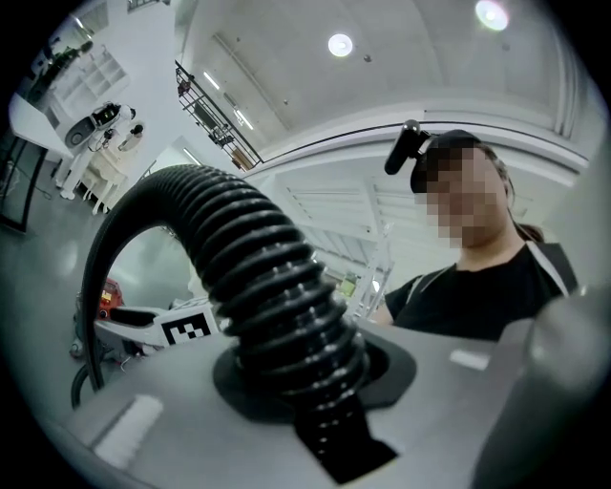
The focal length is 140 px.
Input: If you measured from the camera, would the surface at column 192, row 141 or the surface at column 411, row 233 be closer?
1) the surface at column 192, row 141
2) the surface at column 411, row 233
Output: 2
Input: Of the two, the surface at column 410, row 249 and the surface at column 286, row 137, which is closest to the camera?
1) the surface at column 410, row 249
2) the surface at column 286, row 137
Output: 1
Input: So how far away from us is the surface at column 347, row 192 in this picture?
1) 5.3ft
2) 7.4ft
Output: 2
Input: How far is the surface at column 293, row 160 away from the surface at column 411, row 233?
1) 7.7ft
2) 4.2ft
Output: 1
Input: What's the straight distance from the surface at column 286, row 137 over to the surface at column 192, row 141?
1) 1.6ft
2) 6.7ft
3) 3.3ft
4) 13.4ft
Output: 4
